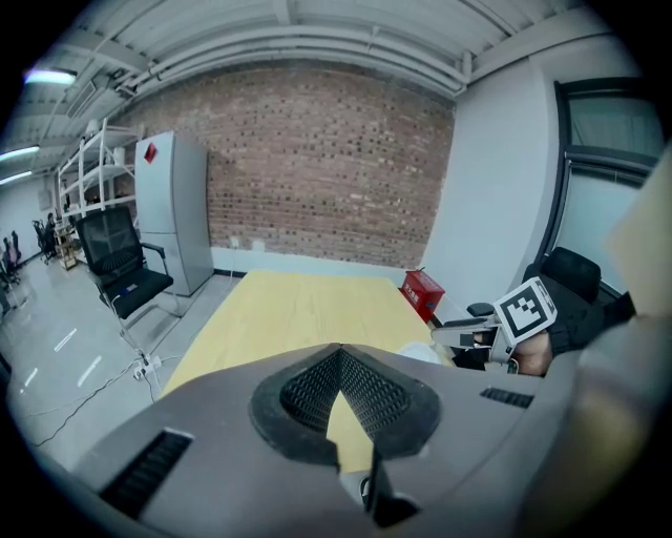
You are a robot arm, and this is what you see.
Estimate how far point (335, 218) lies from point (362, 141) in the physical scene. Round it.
0.8 meters or so.
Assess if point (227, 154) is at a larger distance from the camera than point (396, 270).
No
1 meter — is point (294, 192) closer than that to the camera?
No
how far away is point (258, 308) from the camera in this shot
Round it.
The depth is 0.4 meters.
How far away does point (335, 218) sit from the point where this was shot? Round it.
Its depth is about 1.6 meters.
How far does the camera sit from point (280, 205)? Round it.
About 1.5 meters.
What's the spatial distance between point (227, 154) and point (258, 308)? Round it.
I get 1.8 meters.
